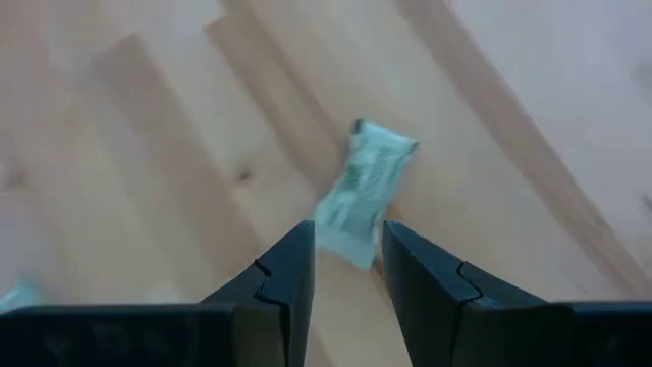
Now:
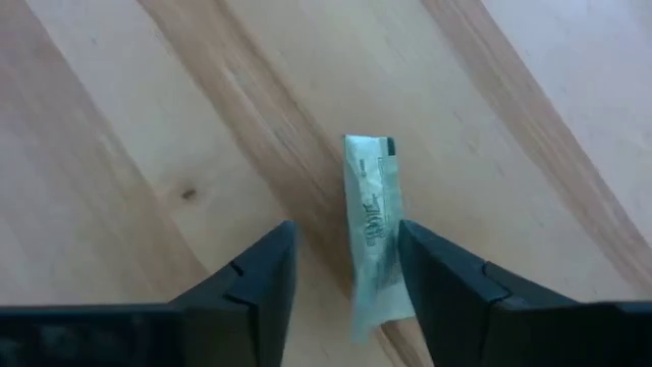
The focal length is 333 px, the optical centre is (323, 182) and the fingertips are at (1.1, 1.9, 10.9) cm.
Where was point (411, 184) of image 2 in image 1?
[415, 173]
